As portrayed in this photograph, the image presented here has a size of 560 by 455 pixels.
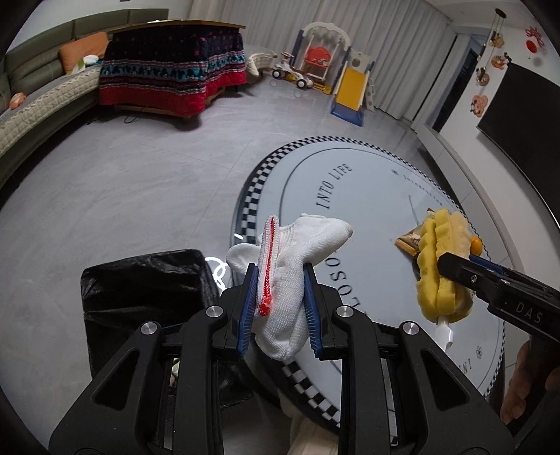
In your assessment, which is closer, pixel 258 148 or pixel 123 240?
pixel 123 240

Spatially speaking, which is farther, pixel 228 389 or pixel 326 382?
pixel 228 389

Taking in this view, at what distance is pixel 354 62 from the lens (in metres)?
2.453

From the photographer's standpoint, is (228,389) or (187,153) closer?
(228,389)

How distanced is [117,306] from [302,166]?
53.8 centimetres

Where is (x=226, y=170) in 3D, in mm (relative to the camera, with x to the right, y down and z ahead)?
(-263, -254, 993)

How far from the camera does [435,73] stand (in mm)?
2239

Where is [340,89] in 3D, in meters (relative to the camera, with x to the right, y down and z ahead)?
(0.727, -1.650, 2.233)

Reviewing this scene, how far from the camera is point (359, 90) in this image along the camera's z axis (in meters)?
2.206

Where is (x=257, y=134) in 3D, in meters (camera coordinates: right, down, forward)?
(-0.156, -0.559, 1.286)

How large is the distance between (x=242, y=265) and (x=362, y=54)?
11.707ft

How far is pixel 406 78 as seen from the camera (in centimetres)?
248.8

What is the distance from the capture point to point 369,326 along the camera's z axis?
6.7 cm

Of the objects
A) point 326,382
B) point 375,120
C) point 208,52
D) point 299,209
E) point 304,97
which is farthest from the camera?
point 375,120

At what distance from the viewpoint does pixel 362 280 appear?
285mm

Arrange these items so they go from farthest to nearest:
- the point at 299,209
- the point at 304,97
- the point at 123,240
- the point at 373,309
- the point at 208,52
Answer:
1. the point at 304,97
2. the point at 208,52
3. the point at 123,240
4. the point at 299,209
5. the point at 373,309

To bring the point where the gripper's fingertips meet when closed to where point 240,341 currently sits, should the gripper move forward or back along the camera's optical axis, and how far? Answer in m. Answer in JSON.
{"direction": "back", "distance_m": 0.063}

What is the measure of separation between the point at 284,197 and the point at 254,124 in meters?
1.227

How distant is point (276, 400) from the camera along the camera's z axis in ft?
1.489

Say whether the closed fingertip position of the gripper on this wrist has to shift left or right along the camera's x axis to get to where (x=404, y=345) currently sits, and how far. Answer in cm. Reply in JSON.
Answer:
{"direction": "right", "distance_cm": 4.1}

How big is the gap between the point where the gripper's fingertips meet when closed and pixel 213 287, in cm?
33.7

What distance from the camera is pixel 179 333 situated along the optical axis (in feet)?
0.221

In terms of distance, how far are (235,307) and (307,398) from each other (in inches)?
7.00

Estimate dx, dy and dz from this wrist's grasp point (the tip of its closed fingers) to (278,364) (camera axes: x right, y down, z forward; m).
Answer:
(-0.003, 0.111, 0.059)

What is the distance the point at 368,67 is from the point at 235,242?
346.0 centimetres

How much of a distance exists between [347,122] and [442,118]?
90.54 inches

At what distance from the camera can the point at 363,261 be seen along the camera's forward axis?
1.012 ft
